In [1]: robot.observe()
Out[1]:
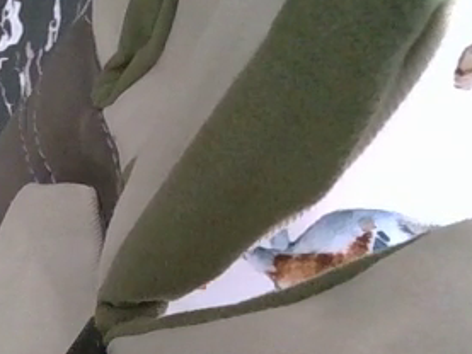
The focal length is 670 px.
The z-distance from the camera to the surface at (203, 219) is 11.5 cm.
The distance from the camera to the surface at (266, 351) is 9.3 cm.
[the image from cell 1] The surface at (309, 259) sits 75.3 cm from the camera.
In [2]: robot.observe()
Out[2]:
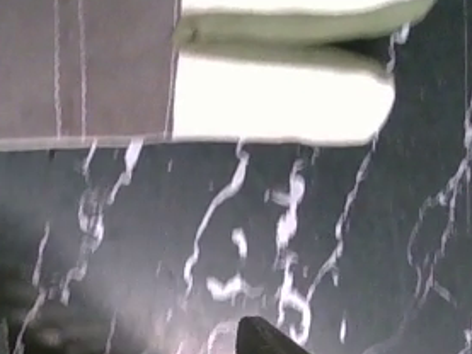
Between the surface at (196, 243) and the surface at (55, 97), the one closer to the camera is the surface at (55, 97).
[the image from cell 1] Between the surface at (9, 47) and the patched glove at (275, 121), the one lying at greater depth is the surface at (9, 47).
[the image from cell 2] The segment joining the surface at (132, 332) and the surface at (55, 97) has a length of 10.3 cm.
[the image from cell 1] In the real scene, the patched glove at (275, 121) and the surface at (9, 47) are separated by 40.7 cm, point to point.
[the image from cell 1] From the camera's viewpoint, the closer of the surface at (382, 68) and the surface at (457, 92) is the surface at (382, 68).
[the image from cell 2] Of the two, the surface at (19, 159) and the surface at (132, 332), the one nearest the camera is the surface at (19, 159).
